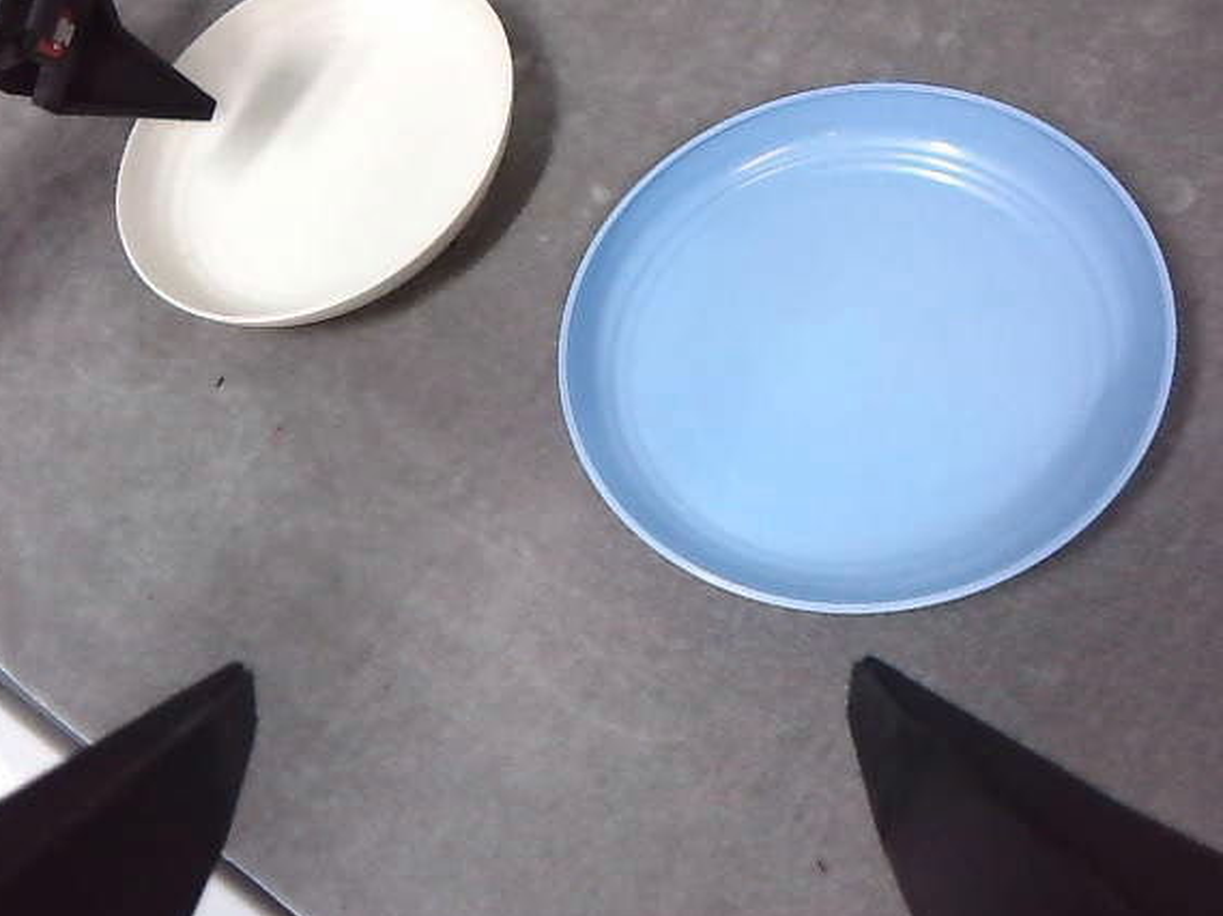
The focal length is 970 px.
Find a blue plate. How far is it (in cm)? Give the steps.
Position in the image: (867, 345)
Endpoints: (562, 348), (1174, 348)
Apparent span = 1174 − 562 = 612 px
Physical span ≈ 19.8 cm
Depth = focal length × physical span ÷ apparent span = 970 × 19.8 ÷ 612 = 31.4 cm
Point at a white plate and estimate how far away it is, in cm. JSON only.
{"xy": [347, 155], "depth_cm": 45.8}
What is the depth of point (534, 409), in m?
0.384
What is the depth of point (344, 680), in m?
0.364
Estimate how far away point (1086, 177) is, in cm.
33.0
